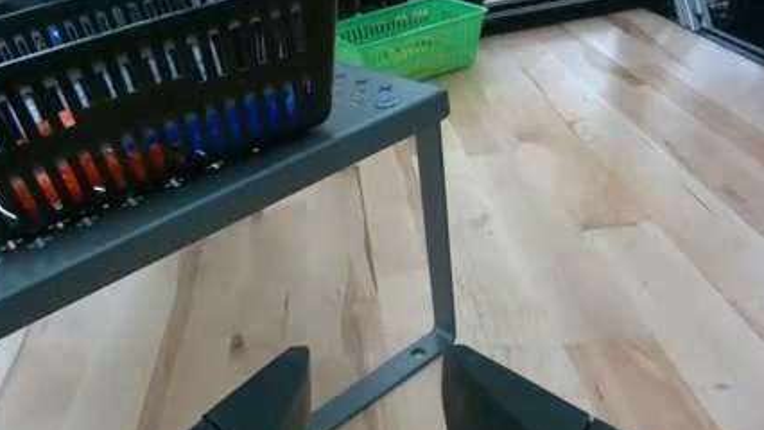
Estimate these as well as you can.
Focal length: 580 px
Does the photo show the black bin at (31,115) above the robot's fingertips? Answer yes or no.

Yes.

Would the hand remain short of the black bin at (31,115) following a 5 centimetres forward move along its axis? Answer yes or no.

Yes.

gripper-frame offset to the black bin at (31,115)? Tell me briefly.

Move 0.092 metres left, 0.040 metres up and 0.067 metres forward.

